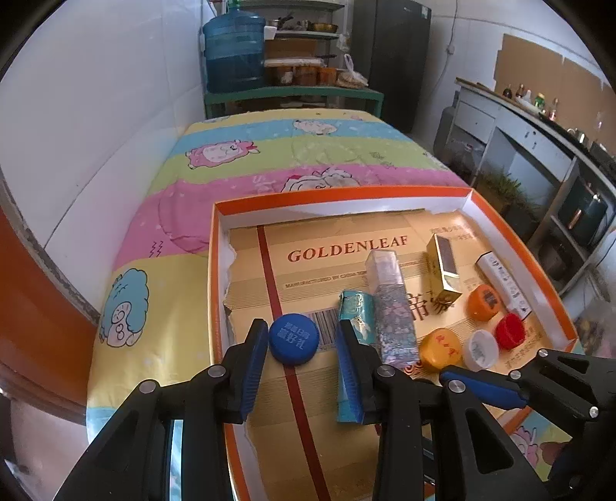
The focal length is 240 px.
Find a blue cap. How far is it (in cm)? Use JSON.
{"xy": [295, 343], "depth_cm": 12.5}
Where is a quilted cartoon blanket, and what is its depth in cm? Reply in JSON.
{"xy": [239, 162], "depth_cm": 30.4}
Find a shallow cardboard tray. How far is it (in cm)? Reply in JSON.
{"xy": [347, 200], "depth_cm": 21.2}
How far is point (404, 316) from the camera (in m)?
0.131
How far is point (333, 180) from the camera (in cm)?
26.9
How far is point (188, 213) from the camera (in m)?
0.224
